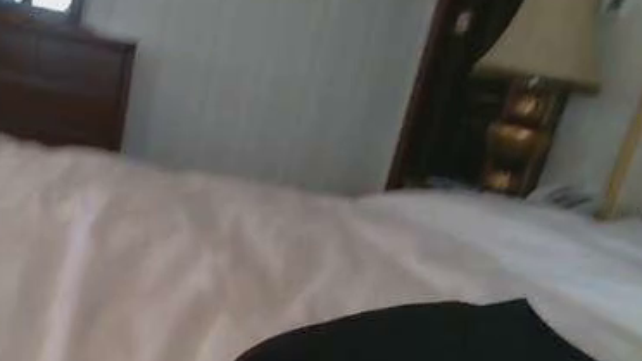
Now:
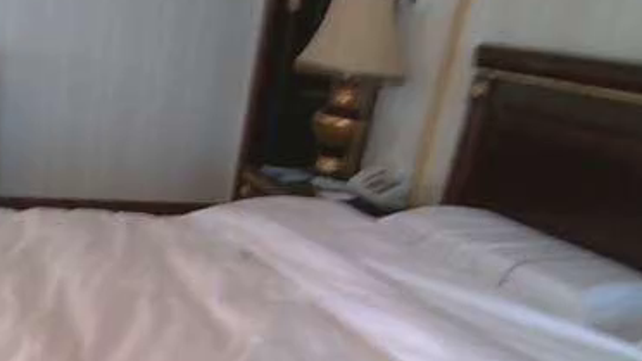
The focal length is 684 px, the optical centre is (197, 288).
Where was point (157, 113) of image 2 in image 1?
[307, 129]
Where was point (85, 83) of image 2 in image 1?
[237, 93]
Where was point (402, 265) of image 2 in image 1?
[641, 245]
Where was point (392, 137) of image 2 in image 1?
[579, 154]
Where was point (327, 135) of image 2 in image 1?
[502, 146]
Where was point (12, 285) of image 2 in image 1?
[185, 213]
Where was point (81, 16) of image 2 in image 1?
[241, 25]
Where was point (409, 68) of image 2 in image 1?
[607, 77]
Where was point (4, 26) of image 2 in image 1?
[164, 30]
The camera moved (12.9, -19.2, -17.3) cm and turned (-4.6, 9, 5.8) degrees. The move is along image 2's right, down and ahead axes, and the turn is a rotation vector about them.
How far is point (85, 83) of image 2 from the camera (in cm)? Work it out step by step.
Same point in image 1: (237, 93)
Lens distortion: small
Corrected for the turn = (237, 93) rotated by (4.6, -9, -5.8) degrees = (106, 33)
Parallax in y = 33 − 83 = -50 px
Pixels from centre = 33 − 288 = -255 px
Depth = (focal length × move down − pixels from centre × move ahead) / parallax = (684 × (-19.2) − (-255) × (-17.3)) / (-50) = (-13132.8 − 4411.5) / (-50) = -17544.3 / (-50) = 350.9 cm
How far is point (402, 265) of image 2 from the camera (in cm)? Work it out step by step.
Same point in image 1: (641, 245)
Lens distortion: small
Corrected for the turn = (641, 245) rotated by (4.6, -9, -5.8) degrees = (497, 159)
Parallax in y = 159 − 265 = -106 px
Pixels from centre = 159 − 288 = -129 px
Depth = (focal length × move down − pixels from centre × move ahead) / parallax = (684 × (-19.2) − (-129) × (-17.3)) / (-106) = (-13132.8 − 2231.7) / (-106) = -15364.5 / (-106) = 144.9 cm
